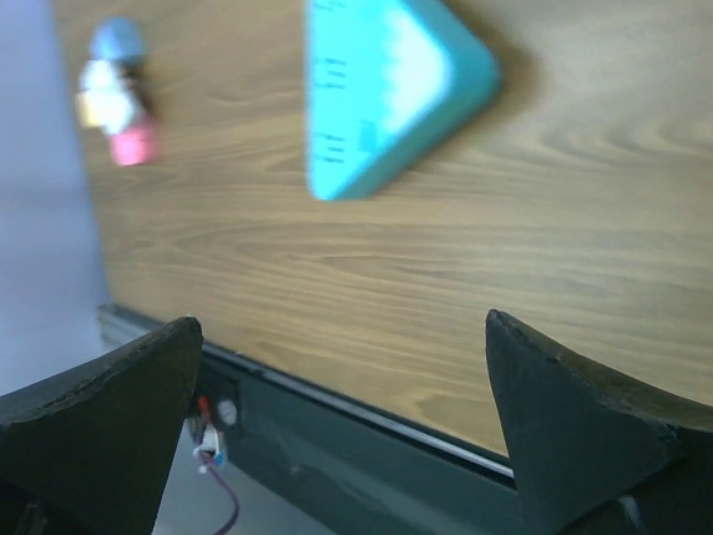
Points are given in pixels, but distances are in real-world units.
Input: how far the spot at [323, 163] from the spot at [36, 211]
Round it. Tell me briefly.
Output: Straight line: 60cm.
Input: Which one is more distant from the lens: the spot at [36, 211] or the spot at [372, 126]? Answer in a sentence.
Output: The spot at [36, 211] lies farther out.
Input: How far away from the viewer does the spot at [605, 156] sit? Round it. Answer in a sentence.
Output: The depth is 22cm.
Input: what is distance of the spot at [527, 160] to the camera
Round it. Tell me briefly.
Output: Close to 25cm.
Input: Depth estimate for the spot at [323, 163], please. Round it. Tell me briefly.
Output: Roughly 29cm from the viewpoint.
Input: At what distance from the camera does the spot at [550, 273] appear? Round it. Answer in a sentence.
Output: The camera is 25cm from the spot at [550, 273].
